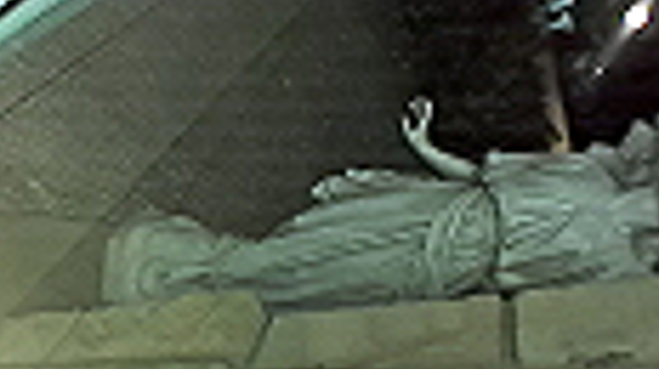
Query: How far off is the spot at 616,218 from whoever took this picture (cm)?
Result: It's about 102.0 cm away.
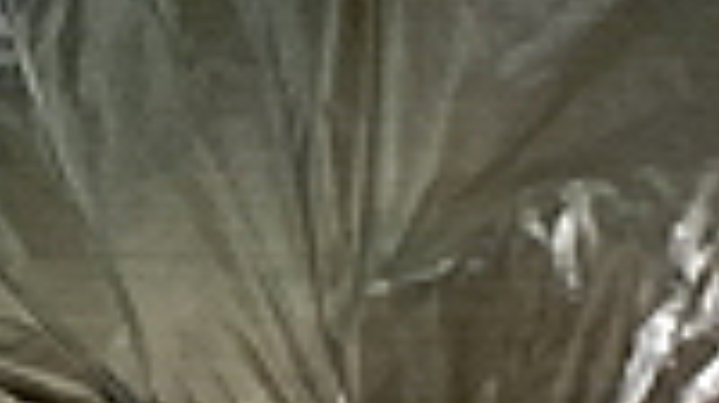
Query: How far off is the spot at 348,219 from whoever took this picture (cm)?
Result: It's about 13.4 cm away.
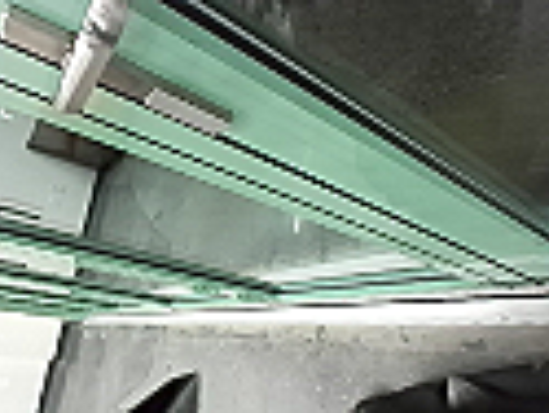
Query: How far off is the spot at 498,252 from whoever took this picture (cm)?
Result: It's about 77.5 cm away.
